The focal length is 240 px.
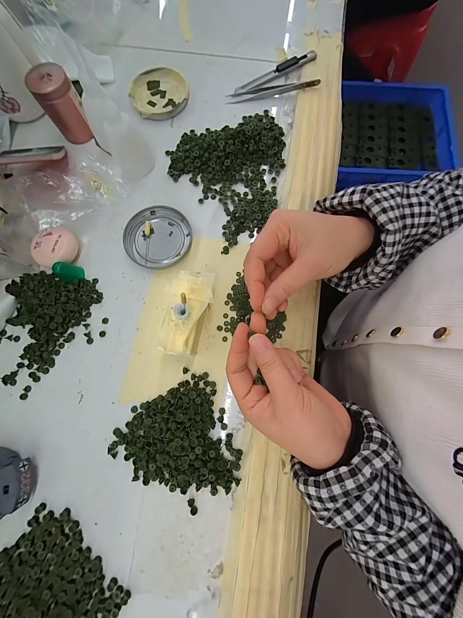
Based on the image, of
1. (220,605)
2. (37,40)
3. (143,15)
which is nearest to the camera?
(220,605)

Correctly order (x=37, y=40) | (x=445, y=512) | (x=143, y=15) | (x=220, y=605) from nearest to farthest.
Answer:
(x=445, y=512)
(x=220, y=605)
(x=37, y=40)
(x=143, y=15)

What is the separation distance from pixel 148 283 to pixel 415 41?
142.5 cm

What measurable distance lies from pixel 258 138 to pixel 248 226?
116 mm

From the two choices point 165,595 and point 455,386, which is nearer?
point 455,386

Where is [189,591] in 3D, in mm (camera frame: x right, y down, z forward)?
(-39, 259, 220)

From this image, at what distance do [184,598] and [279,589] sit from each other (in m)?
0.09

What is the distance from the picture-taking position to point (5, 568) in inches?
8.65

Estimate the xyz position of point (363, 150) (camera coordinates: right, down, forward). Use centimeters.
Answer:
(46.2, -55.4, 84.0)

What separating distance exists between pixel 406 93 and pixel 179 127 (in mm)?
1001

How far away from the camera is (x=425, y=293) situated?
20.1 centimetres

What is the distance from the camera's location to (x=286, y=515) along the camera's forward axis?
22.8cm

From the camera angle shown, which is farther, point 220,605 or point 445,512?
point 220,605

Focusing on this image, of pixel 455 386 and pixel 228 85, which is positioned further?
pixel 228 85

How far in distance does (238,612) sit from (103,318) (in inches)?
12.08

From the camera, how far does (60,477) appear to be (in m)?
0.24

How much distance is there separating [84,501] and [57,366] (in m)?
0.14

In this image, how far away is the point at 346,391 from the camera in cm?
29.8

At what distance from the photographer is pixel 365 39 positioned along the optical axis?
852mm

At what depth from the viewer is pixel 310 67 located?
0.34m

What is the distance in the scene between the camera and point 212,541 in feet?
0.74

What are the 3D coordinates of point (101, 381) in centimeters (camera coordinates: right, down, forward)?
(-14.0, 7.9, 25.9)

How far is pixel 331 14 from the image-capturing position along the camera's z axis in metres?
0.37
